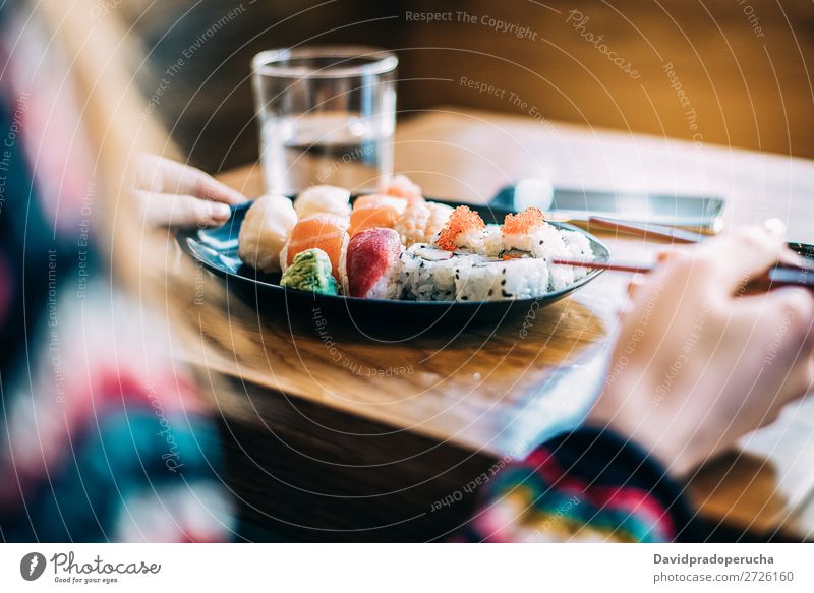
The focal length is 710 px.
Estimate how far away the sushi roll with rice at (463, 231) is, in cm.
49.3
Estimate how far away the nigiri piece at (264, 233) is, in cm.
53.6
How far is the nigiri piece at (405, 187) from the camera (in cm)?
62.1
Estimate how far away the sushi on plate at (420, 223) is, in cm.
52.5
